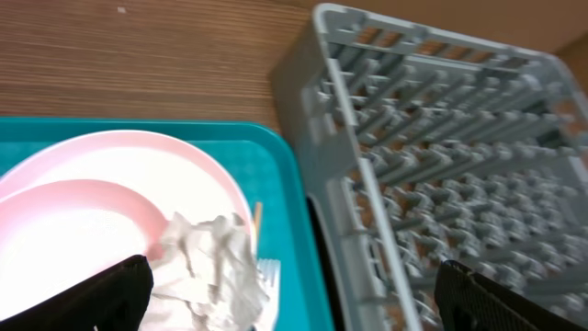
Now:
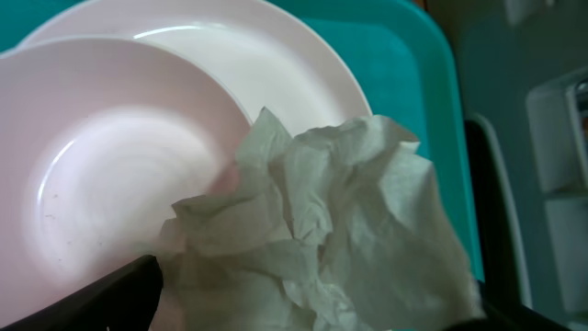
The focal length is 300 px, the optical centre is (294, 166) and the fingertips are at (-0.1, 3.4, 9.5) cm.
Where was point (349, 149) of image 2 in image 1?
[219, 229]
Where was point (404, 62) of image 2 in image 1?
[267, 160]
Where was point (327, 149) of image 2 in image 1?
[207, 233]
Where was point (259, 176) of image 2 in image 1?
[174, 248]
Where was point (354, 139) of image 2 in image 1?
[221, 224]
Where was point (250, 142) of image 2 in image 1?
[168, 231]
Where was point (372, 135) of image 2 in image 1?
[229, 222]
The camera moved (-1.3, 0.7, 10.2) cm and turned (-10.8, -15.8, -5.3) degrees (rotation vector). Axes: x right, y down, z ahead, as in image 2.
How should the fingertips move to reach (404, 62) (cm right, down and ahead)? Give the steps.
Match in image 1: (267, 160)
Lens distortion: small
Corrected for the turn = (267, 160) rotated by (10.8, 15.8, 5.3) degrees = (354, 103)
Shift in x = 354 − 404 = -50 px
Pixels from centre = 354 − 294 = 60 px
Depth = (focal length × move right − pixels from centre × move ahead) / shift = (300 × (-1.3) − 60 × 10.2) / (-50) = (-390 − 612) / (-50) = -1002 / (-50) = 20.0 cm
Right of the camera = (x − centre x) × depth / focal length = (404 − 294) × 20.0 / 300 = 7.3 cm
Down from the camera = (y − centre y) × depth / focal length = (62 − 166) × 20.0 / 300 = -6.9 cm
From the fingertips = (right, down, depth) − fingertips = (7.3, -6.9, 20.0) − (-0.1, 3.4, 9.5) = (7.4, -10.3, 10.5) cm
Is that point where the fingertips would close? no
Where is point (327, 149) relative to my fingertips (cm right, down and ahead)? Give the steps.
Match in image 1: (207, 233)
Lens distortion: small, but the shift is too small to rely on once the turn is undone
Depth by eye ≈ 8.2 cm
Right of the camera = (x − centre x) × depth / focal length = (327 − 294) × 8.2 / 300 = 0.9 cm
Down from the camera = (y − centre y) × depth / focal length = (149 − 166) × 8.2 / 300 = -0.5 cm
From the fingertips = (right, down, depth) − fingertips = (0.9, -0.5, 8.2) − (-0.1, 3.4, 9.5) = (1.0, -3.9, -1.3) cm
Is that point where the fingertips would close? no
